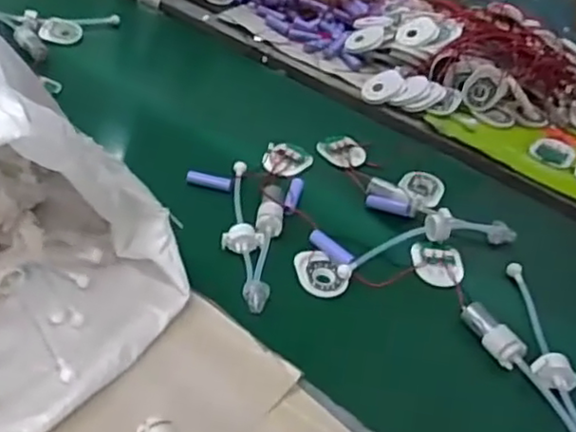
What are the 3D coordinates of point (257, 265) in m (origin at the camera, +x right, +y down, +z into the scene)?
(-0.030, 0.048, 0.631)

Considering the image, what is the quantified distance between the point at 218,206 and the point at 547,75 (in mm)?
528

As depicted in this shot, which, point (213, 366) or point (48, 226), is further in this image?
point (48, 226)

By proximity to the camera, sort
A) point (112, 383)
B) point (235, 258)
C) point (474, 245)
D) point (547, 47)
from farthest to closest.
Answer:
point (547, 47) → point (474, 245) → point (235, 258) → point (112, 383)

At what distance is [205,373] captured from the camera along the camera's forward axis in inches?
20.92

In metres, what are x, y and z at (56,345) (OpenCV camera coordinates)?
(-0.195, 0.108, 0.533)

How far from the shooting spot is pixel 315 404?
520 millimetres

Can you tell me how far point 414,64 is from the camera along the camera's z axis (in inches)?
36.14

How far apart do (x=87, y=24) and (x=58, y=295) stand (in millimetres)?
578

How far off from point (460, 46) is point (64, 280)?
622 mm

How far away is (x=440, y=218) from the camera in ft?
2.24

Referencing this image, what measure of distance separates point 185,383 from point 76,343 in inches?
3.96

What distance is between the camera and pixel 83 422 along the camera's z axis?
1.595ft

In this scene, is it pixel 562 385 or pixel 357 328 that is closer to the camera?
pixel 562 385

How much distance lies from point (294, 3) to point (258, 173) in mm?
419

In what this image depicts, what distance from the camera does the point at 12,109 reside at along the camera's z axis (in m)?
0.41

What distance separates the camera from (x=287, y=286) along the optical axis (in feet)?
2.17

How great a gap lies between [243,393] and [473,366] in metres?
0.23

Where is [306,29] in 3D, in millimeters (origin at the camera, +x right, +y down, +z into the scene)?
(27, -291, 1005)

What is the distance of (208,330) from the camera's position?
0.56 metres

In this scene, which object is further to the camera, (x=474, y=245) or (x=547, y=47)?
(x=547, y=47)

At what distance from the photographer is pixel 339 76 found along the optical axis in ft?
3.09

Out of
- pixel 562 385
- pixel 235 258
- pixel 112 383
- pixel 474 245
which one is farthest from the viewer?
pixel 474 245
